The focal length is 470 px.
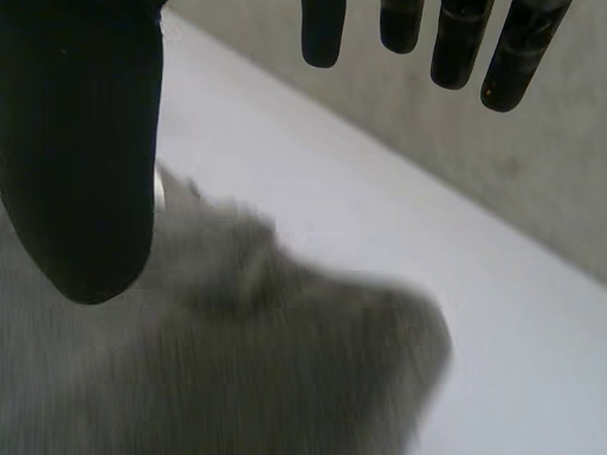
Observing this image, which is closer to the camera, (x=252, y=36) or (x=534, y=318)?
(x=534, y=318)

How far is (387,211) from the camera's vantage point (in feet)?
1.841

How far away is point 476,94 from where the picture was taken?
25.03 inches

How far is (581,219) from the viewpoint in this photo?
612mm

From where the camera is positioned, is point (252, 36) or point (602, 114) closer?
point (602, 114)

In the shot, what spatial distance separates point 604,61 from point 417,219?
0.300 meters

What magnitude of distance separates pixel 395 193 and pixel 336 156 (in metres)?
0.093

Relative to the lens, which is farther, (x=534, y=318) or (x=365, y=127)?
(x=365, y=127)

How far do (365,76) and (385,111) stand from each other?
0.063 meters

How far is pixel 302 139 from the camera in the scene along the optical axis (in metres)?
0.629

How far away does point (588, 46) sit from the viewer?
1.826 feet

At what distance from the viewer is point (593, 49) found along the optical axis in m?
0.555

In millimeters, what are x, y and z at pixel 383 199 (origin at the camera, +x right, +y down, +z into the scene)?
(101, -35, 582)

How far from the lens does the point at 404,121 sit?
697 mm

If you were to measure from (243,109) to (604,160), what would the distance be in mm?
476

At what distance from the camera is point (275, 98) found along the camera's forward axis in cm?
71.1

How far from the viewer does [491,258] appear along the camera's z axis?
565 millimetres

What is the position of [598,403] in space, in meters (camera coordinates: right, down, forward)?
(0.284, 0.169, 0.449)

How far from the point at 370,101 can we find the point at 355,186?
0.659ft

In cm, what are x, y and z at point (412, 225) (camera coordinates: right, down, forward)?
(13.0, -0.2, 55.8)

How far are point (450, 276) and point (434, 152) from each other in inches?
9.80
